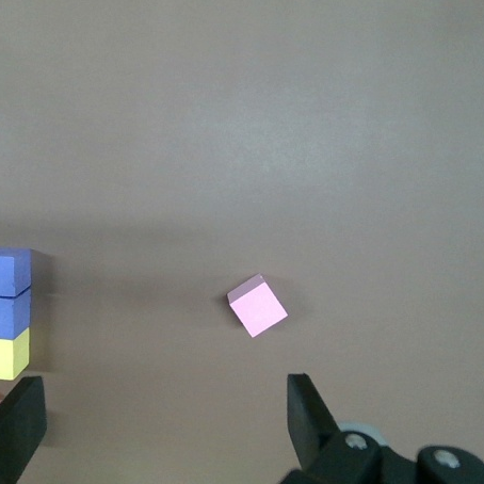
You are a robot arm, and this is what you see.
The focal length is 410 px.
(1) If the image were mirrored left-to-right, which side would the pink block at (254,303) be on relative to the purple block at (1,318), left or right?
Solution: Left
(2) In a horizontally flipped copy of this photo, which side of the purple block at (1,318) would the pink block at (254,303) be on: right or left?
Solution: Left
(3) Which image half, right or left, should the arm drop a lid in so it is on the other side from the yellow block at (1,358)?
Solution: Right
